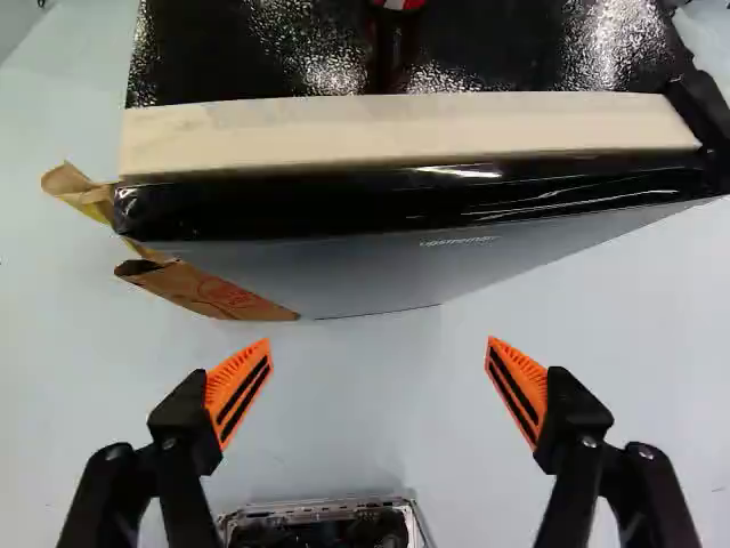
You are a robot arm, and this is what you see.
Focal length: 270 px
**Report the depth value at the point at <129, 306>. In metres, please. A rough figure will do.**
0.90

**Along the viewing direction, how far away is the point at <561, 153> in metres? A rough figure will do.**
0.20

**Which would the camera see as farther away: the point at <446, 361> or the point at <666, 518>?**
point at <446, 361>

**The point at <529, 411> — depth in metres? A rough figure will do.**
0.13

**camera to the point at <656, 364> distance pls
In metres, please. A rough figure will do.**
1.02

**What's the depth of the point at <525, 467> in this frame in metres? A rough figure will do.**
0.90

